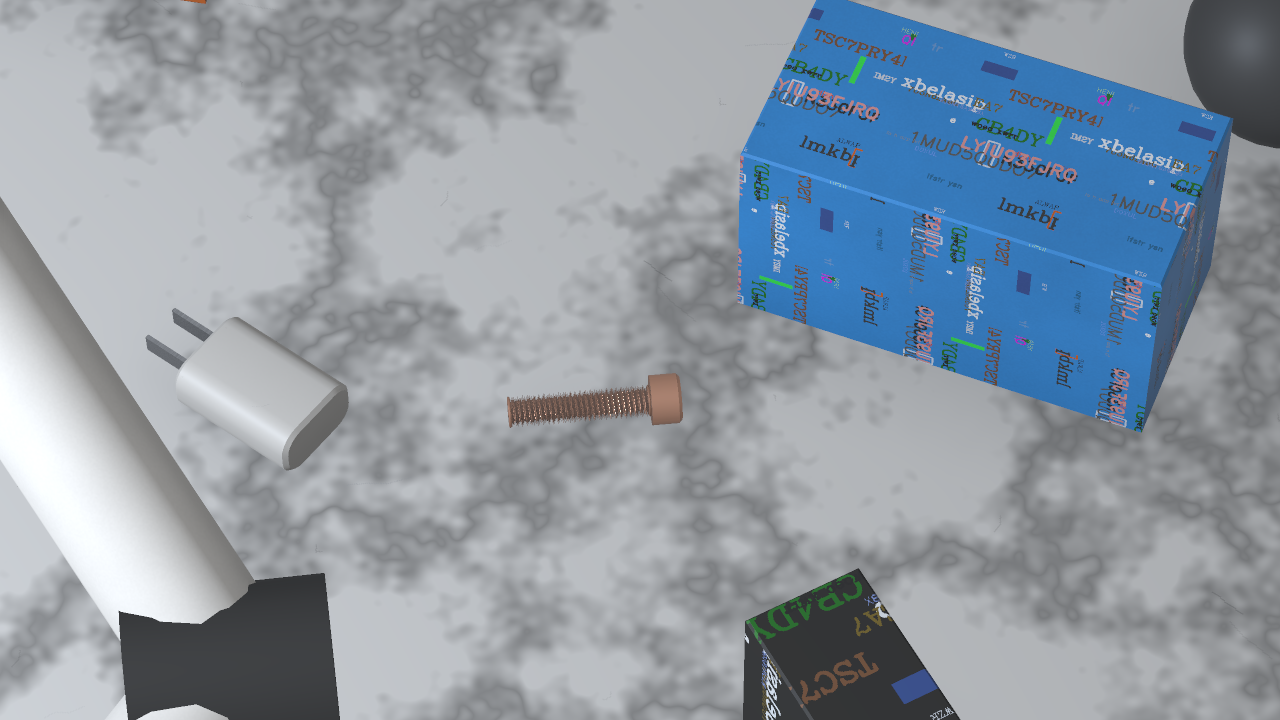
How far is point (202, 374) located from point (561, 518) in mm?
119

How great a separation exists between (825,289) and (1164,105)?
0.391 ft

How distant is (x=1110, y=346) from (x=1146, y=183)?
5.1cm

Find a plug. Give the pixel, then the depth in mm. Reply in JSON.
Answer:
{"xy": [256, 389], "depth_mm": 1487}

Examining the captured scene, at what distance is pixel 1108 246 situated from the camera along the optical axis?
1444mm

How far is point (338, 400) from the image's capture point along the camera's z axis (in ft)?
4.893

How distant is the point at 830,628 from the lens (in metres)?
1.354

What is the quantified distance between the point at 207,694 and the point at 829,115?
291 millimetres

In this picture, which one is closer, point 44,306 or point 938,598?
point 44,306

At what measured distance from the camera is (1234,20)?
1518 millimetres

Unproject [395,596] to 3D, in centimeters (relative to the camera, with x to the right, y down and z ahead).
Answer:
(-7.4, 7.1, 146.7)

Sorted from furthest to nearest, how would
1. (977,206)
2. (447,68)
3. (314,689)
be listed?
1. (447,68)
2. (977,206)
3. (314,689)

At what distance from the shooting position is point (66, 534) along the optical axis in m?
1.318

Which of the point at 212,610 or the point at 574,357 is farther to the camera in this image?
the point at 574,357

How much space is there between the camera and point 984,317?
1483 millimetres

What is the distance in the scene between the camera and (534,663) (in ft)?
4.768

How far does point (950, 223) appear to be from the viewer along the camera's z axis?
1.451 m

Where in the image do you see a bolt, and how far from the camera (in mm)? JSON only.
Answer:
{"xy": [648, 400], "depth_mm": 1494}

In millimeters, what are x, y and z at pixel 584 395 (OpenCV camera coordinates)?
(-17, 11, 1497)
